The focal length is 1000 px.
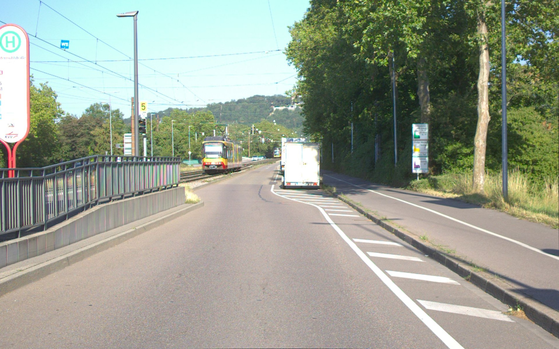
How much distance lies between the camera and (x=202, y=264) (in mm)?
14986

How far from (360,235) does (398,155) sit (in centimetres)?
3849

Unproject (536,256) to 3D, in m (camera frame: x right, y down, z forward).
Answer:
(4.10, 1.34, 15.76)

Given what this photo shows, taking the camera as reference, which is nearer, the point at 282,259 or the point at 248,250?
the point at 282,259

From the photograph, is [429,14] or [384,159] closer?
[429,14]

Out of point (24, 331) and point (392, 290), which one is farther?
point (392, 290)

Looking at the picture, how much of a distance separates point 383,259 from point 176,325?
281 inches

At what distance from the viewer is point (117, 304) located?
1062cm

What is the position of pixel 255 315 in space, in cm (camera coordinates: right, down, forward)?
(-23, 144, 1001)

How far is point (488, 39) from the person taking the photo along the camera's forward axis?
3537 centimetres

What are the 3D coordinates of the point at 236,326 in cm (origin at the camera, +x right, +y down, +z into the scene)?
(-39, 145, 936)

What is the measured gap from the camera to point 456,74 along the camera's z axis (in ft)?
169

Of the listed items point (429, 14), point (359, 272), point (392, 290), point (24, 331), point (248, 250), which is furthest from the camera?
point (429, 14)

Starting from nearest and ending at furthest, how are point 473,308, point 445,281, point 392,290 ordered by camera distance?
point 473,308, point 392,290, point 445,281

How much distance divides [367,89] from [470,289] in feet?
175

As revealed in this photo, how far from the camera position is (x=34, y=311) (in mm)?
10089

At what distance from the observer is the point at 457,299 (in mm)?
11453

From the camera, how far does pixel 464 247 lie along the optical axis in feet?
55.6

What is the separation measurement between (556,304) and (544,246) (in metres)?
7.83

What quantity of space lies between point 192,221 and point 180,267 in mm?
10693

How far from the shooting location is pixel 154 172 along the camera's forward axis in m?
25.5

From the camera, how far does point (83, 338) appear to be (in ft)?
28.5

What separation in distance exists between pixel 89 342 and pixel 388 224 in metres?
17.2
